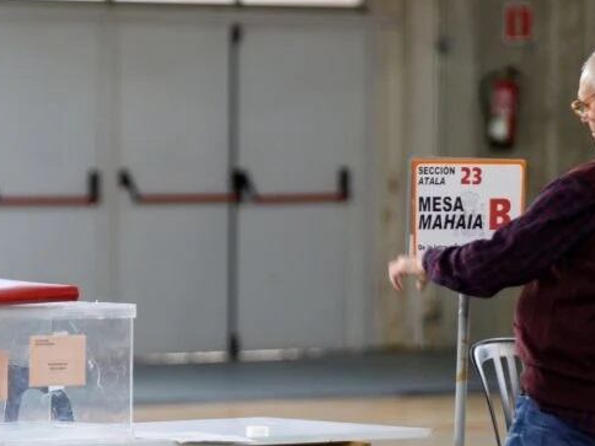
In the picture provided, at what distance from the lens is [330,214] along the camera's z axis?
25960 mm

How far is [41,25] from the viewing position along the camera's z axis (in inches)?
953

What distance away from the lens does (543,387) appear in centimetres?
782

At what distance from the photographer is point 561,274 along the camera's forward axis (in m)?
7.76

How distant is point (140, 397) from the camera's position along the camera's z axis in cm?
2089

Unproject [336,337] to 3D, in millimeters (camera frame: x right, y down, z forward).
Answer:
(287, 848, 26048)

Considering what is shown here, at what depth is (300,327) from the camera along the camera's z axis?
25826 millimetres

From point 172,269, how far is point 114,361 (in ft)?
54.6

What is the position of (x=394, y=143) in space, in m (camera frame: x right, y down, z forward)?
(0.72, -0.60, 26.29)

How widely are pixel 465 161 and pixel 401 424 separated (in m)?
10.2

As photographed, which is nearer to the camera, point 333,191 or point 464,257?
point 464,257

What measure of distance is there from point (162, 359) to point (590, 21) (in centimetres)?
387

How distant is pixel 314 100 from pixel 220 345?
1.95 m

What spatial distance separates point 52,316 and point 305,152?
57.2 ft

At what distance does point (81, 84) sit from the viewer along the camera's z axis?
24.5 metres

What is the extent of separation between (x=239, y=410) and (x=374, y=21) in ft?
21.3

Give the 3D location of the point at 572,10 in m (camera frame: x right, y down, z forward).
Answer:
(1.96, -1.52, 25.07)

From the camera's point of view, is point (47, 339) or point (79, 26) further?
point (79, 26)

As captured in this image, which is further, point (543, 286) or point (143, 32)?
point (143, 32)

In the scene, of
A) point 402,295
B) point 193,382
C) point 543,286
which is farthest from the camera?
point 402,295

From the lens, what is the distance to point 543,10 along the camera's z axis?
2545 centimetres

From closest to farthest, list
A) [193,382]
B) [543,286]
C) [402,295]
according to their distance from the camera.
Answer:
[543,286]
[193,382]
[402,295]

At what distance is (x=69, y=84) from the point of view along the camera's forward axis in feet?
80.1
